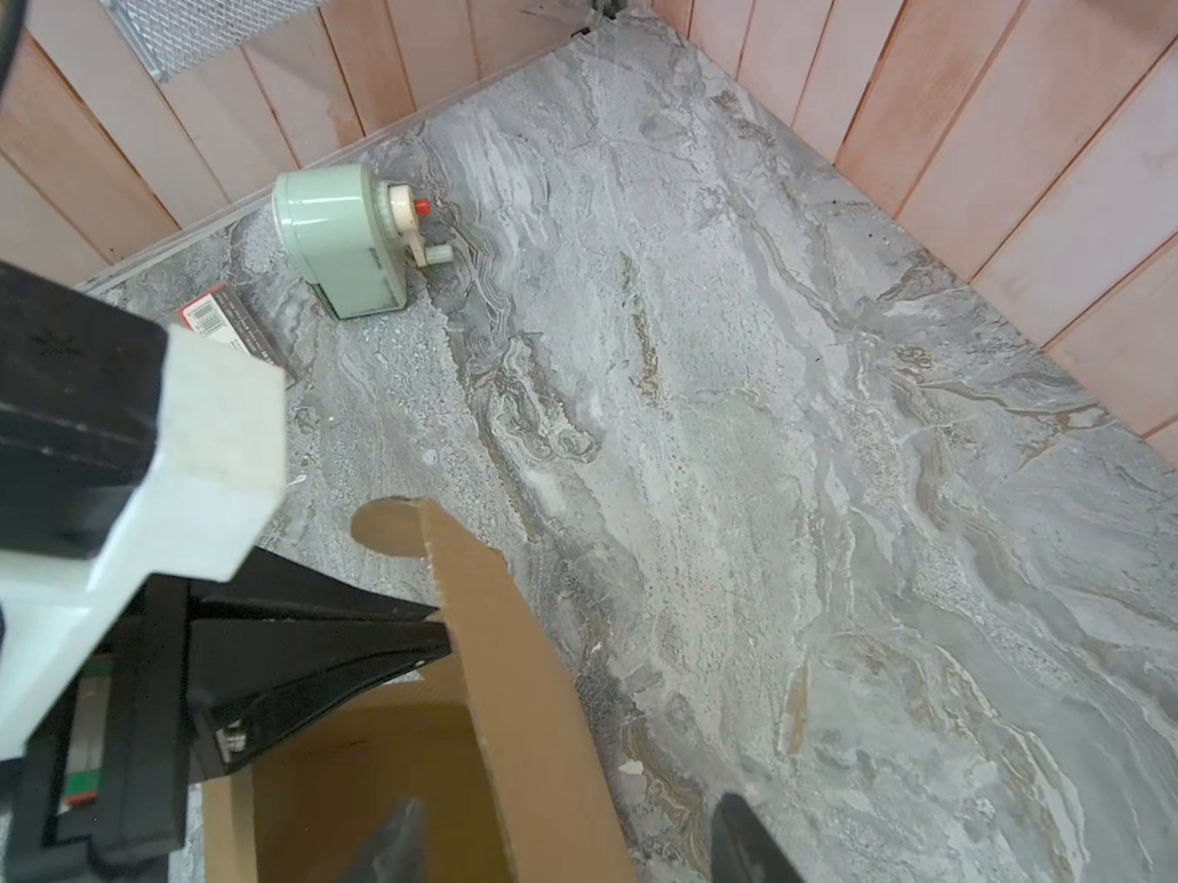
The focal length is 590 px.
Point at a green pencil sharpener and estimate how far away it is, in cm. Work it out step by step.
Position in the image: (347, 216)
Endpoints: (294, 265), (423, 199)
Apparent span = sqrt((423 - 294)^2 + (265 - 199)^2) = 145 px
Actual span: about 9.1 cm
Distance from the camera = focal length * actual span / apparent span = 590 * 9.1 / 145 = 37.0 cm
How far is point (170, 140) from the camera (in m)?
0.480
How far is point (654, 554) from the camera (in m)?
0.358
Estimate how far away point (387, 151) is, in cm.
49.2
